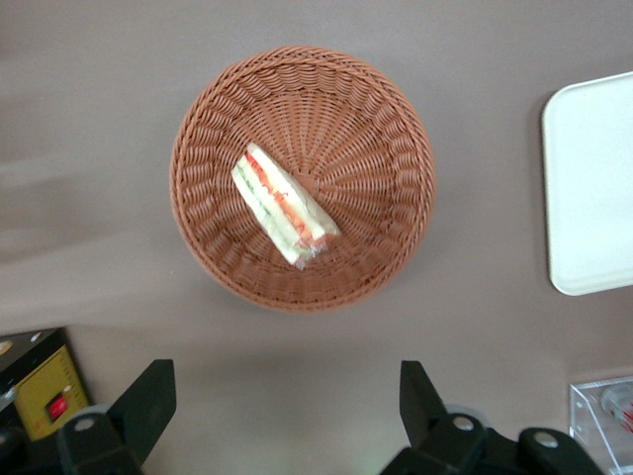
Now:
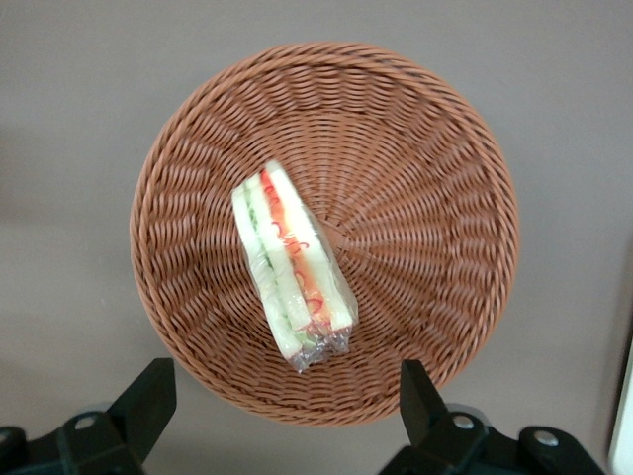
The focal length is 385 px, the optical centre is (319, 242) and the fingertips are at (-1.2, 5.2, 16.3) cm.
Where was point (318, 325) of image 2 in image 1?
[304, 239]
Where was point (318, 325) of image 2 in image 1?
[305, 239]
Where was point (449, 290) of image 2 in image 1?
[399, 194]
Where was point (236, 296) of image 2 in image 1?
[257, 242]
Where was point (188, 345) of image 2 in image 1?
[235, 281]
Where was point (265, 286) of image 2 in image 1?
[268, 226]
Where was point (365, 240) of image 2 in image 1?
[331, 178]
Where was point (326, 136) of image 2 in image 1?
[282, 113]
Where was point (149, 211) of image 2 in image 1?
[183, 202]
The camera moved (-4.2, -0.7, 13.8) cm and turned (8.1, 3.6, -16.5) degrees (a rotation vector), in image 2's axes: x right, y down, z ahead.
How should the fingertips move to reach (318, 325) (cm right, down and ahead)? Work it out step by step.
In image 1: (304, 239)
Lens distortion: small
Corrected for the turn = (304, 239) rotated by (-8.1, -3.6, 16.5) degrees = (273, 285)
Parallax in x = 273 - 318 = -45 px
Pixels from centre = 273 - 319 = -46 px
Depth = (focal length · move right - pixels from centre · move ahead) / parallax = (385 · (-4.2) - (-46) · 13.8) / (-45) = (-1617 - (-634.8)) / (-45) = -982.2 / (-45) = 21.8 cm
Right of the camera = (x - centre x) · depth / focal length = (318 - 319) · 21.8 / 385 = -0.1 cm
Down from the camera = (y - centre y) · depth / focal length = (325 - 242) · 21.8 / 385 = 4.7 cm
From the fingertips = (right, down, depth) - fingertips = (-0.1, 4.7, 21.8) - (-1.2, 5.2, 16.3) = (1.1, -0.5, 5.5) cm
Would closing now pinch that exact spot? no
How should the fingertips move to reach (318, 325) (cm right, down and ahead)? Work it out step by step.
In image 1: (305, 239)
Lens distortion: small
Corrected for the turn = (305, 239) rotated by (-8.1, -3.6, 16.5) degrees = (274, 286)
Parallax in x = 274 - 318 = -44 px
Pixels from centre = 274 - 319 = -45 px
Depth = (focal length · move right - pixels from centre · move ahead) / parallax = (385 · (-4.2) - (-45) · 13.8) / (-44) = (-1617 - (-621)) / (-44) = -996 / (-44) = 22.6 cm
Right of the camera = (x - centre x) · depth / focal length = (318 - 319) · 22.6 / 385 = -0.1 cm
Down from the camera = (y - centre y) · depth / focal length = (325 - 242) · 22.6 / 385 = 4.9 cm
From the fingertips = (right, down, depth) - fingertips = (-0.1, 4.9, 22.6) - (-1.2, 5.2, 16.3) = (1.1, -0.3, 6.3) cm
Would closing now pinch that exact spot? no
